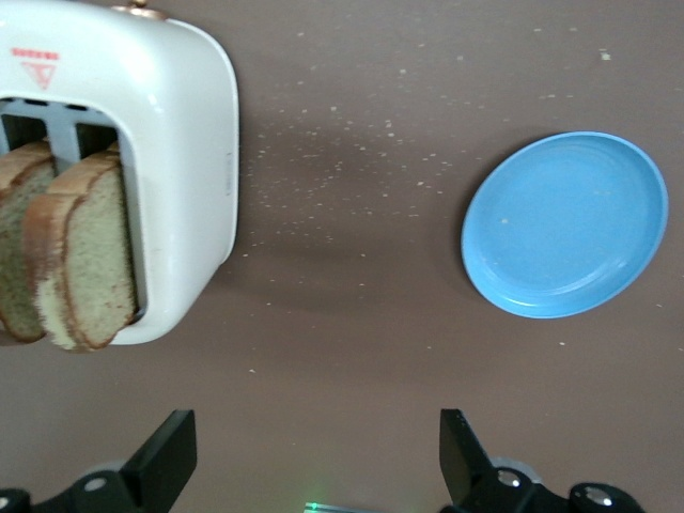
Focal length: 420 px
**Question:** If an object at the centre and the blue plate seen at [563, 227] were listed from left to right, would the blue plate seen at [563, 227] be listed before or after the centre object?
**Answer:** After

**Question:** Scanning sideways across the image, starting from which edge, left or right, would the toaster turn up sooner?
**Answer:** Left

**Question:** If I nudge the toaster horizontally to decrease its separation from the gripper, does it move left or right?
**Answer:** Right

**Question:** If the blue plate seen at [563, 227] gets towed away from the middle of the image, which side goes first, left or right?
**Answer:** Right

